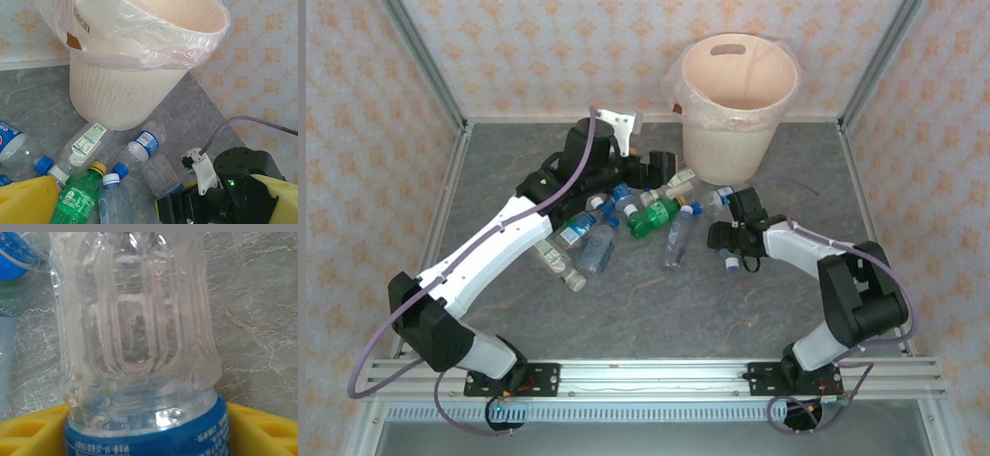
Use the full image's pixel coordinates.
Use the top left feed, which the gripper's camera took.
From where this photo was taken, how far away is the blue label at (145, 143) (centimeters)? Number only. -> 41.6
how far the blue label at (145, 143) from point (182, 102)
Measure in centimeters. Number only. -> 26.1
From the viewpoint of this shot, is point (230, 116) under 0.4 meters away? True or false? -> False.
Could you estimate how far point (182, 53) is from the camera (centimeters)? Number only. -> 25.9
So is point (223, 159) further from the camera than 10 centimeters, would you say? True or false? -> True.
